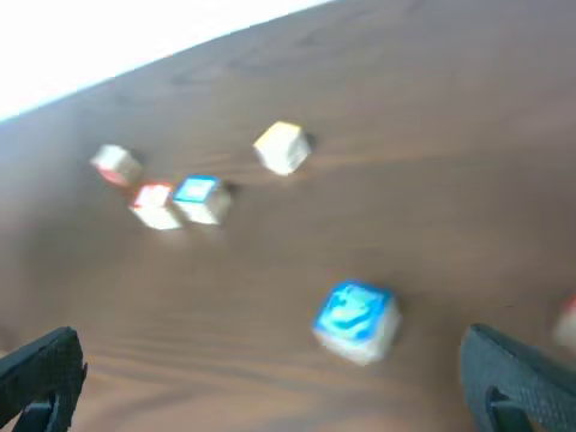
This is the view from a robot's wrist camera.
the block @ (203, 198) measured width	1.8 inches
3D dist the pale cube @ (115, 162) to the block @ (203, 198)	6.2 inches
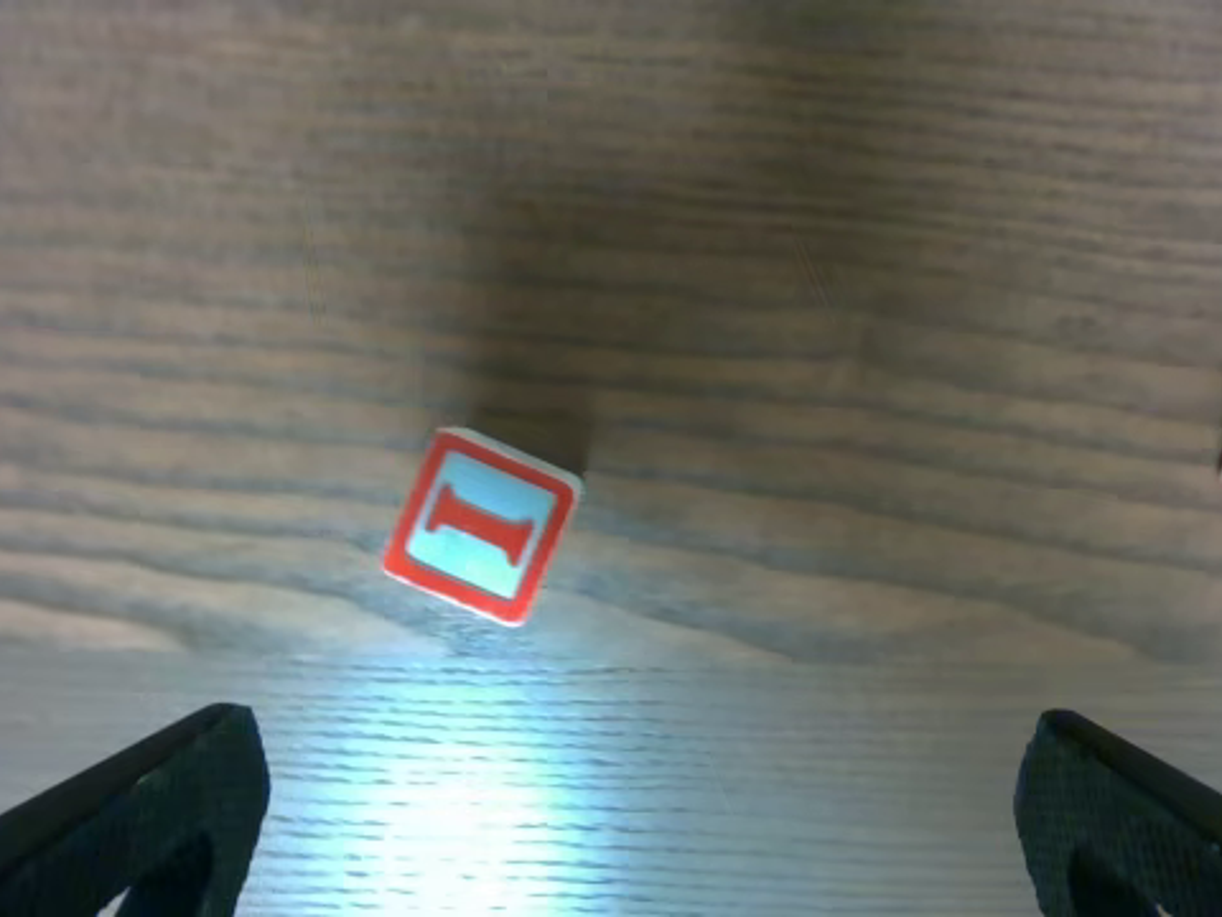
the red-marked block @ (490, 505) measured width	1.1 inches
